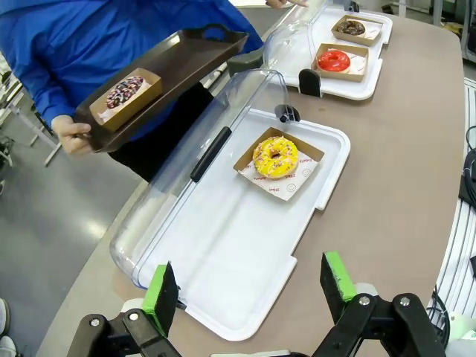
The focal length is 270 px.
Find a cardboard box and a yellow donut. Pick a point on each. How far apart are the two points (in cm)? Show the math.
Cardboard box: pixel (361, 51), depth ≈ 64.5 cm
Yellow donut: pixel (275, 155), depth ≈ 55.6 cm
Difference in the image plane ≈ 41.5 cm
Depth difference = 64.5 - 55.6 = 8.9 cm
Distance = sqrt(difference in the image plane^2 + depth difference^2) = sqrt(41.5^2 + 8.9^2) = 42.4 cm
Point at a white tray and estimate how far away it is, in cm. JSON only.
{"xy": [228, 236], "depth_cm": 51.1}
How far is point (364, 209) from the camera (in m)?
0.462
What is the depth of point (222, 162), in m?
0.603
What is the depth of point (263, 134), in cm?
57.4
